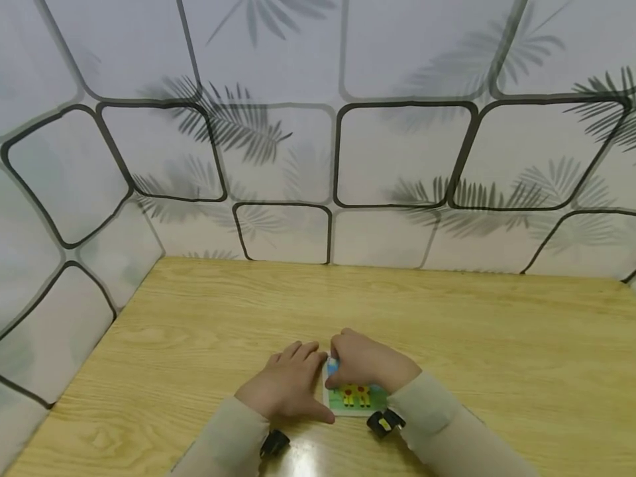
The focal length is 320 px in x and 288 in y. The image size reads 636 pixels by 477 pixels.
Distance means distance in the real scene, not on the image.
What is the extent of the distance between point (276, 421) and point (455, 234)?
0.463 metres

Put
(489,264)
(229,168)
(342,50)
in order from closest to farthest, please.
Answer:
(342,50) → (229,168) → (489,264)

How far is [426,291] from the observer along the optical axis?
0.658m

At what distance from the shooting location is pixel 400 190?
0.558 meters

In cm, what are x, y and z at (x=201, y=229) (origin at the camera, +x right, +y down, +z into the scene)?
(-24.8, -2.1, 65.5)

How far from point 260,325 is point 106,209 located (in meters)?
0.358

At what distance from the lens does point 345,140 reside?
19.53 inches

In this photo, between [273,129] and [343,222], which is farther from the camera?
[343,222]

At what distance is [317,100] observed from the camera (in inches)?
17.67

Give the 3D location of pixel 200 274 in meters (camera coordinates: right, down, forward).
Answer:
(-0.259, 0.087, 0.681)

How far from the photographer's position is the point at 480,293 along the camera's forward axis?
0.657 meters

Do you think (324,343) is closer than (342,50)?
No

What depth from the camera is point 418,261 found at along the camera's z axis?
2.241 ft

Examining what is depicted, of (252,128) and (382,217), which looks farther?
(382,217)

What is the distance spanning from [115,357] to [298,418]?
1.089 feet

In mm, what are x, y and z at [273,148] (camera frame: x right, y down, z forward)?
(-72, -162, 509)

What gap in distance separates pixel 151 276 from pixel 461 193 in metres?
0.641

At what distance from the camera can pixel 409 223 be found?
0.604m

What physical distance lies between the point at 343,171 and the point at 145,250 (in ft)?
1.489

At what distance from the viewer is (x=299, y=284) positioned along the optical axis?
668 mm

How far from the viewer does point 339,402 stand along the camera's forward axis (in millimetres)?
473

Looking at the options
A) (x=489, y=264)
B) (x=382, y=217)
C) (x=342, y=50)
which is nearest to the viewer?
(x=342, y=50)

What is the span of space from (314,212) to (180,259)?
0.356 metres
